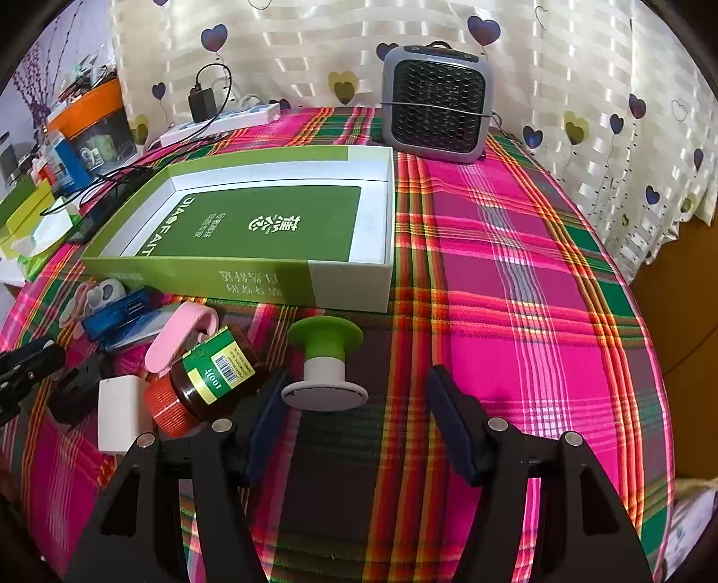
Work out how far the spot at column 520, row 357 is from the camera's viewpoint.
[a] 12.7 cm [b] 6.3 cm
[a] 12.7 cm
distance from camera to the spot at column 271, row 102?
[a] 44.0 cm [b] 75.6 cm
[a] 44.0 cm
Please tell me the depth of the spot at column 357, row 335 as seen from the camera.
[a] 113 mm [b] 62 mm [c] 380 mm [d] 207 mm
[a] 113 mm
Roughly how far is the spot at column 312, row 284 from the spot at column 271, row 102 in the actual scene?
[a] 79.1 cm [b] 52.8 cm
[b] 52.8 cm
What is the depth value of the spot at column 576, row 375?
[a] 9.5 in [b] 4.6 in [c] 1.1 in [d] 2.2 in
[b] 4.6 in
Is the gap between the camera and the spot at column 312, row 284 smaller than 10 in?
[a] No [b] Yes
[b] Yes
